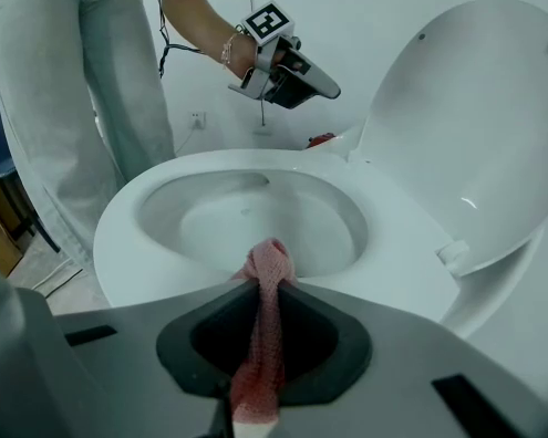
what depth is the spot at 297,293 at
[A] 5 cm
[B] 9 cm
[B]
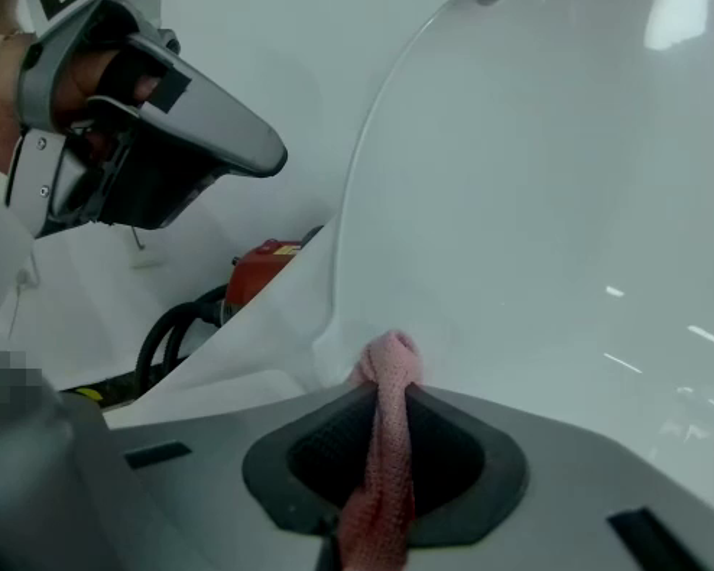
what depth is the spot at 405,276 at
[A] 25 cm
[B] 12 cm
[B]
